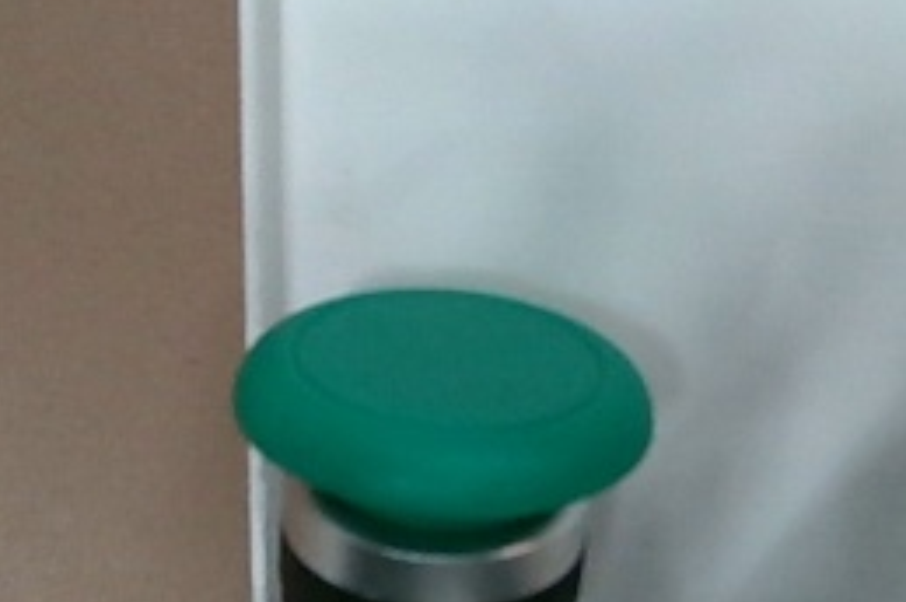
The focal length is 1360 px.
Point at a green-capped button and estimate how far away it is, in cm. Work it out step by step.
Pixel: (449, 414)
Endpoints: (239, 420), (648, 420)
Apparent size = 648 - 239 = 409 px
Actual size ≈ 4.7 cm
Distance from the camera = focal length × actual size / apparent size = 1360 × 4.7 / 409 = 15.6 cm
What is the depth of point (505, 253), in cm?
20.8
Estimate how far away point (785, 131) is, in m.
0.20
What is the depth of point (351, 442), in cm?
14.6
